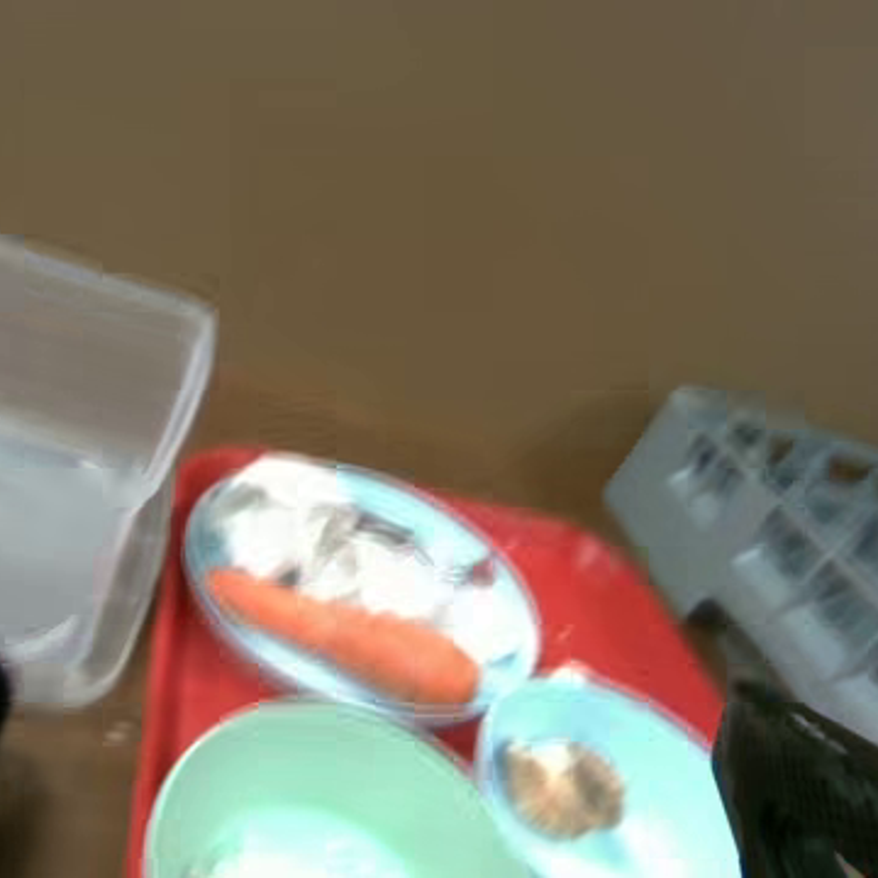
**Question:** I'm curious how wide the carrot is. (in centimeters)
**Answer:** roughly 2.8 centimeters

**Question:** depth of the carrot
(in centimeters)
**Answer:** Its depth is about 35.1 centimeters.

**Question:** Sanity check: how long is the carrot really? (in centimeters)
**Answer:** close to 12.8 centimeters

